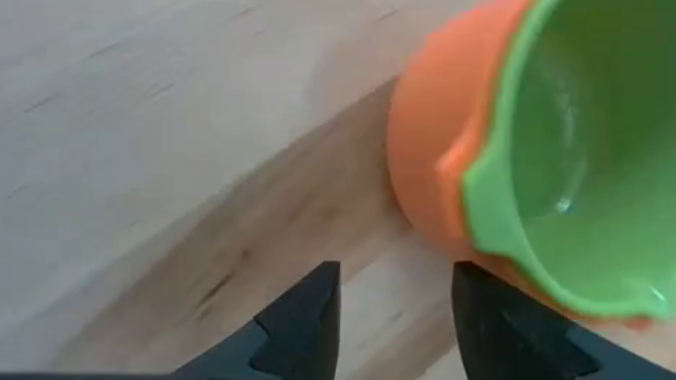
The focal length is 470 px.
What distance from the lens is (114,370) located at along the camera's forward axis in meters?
0.118

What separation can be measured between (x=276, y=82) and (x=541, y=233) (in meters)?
0.088

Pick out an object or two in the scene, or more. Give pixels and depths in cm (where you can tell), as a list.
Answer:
- orange plastic cup (437, 157)
- green plastic measuring cup (616, 128): 13.2 cm

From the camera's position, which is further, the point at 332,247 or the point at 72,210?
the point at 332,247

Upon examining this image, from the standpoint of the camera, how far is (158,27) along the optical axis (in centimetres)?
11.4

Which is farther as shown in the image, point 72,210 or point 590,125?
point 590,125

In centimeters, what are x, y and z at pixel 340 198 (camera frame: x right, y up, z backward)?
(0.1, -0.3, -13.6)

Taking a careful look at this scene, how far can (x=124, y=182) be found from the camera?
4.51 inches

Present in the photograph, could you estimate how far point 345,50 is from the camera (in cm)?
13.2

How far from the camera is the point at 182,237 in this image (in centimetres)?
12.1

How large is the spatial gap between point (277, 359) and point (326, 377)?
0.083 ft

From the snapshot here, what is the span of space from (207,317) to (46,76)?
0.069m

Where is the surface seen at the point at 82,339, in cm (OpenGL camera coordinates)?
(-6.2, -3.7, -11.5)

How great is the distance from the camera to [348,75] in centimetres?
13.3

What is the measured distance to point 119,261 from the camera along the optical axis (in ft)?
0.381

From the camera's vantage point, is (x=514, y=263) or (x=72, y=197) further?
(x=72, y=197)

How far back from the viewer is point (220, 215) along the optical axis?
0.407ft

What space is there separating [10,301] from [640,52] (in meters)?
0.166
